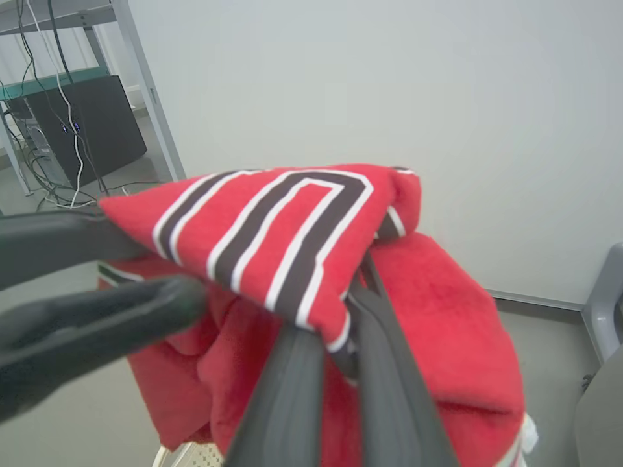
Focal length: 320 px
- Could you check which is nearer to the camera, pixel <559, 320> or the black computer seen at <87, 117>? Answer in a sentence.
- Out of pixel <559, 320> and the black computer seen at <87, 117>, closest to the camera is pixel <559, 320>.
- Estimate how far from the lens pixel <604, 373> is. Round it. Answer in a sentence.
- The distance between the lens and pixel <604, 373> is 35 cm.
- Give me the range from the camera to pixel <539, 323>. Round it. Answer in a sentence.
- From the lens, pixel <539, 323> is about 66 cm away.
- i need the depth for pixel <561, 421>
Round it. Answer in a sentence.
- Seen from the camera, pixel <561, 421> lies at a depth of 49 cm.
